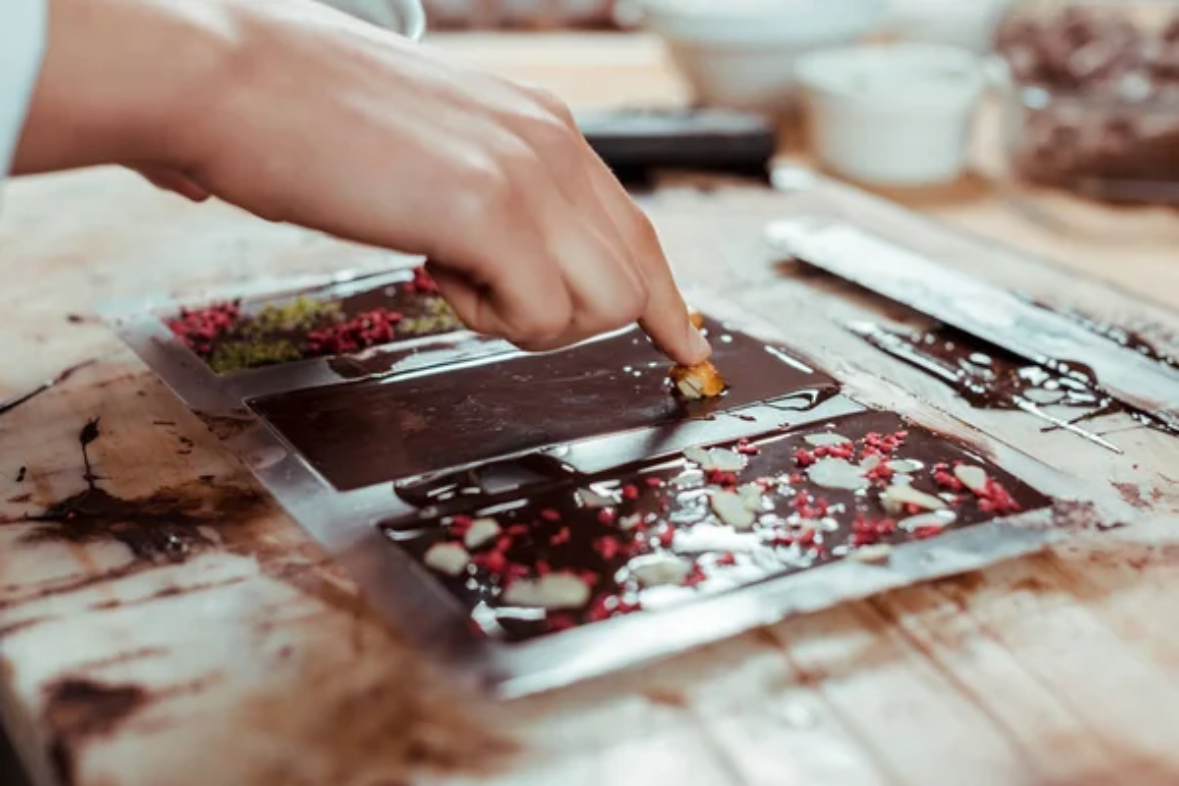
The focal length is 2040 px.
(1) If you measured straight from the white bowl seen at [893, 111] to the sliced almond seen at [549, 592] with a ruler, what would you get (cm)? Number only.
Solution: 48.0
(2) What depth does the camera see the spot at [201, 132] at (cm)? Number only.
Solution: 57.5
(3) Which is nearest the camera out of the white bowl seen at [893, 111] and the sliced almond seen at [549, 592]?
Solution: sliced almond
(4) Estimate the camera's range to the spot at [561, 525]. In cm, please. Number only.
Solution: 59.5
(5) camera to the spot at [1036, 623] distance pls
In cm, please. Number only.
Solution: 57.1
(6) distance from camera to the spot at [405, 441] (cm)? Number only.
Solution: 63.8
